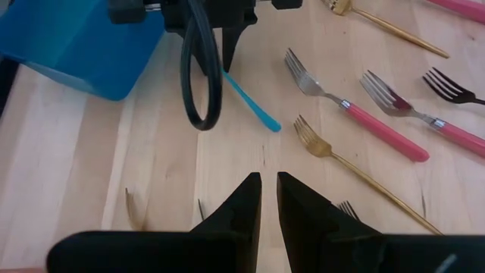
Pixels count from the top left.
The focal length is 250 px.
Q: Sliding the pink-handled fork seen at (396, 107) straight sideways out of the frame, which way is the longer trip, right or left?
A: Left
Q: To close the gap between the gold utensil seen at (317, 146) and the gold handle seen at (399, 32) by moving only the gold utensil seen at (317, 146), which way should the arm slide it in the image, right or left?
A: Right
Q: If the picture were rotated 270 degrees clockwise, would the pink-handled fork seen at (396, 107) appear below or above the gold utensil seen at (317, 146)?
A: Above
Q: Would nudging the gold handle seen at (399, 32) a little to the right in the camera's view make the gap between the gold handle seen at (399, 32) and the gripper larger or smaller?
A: Larger
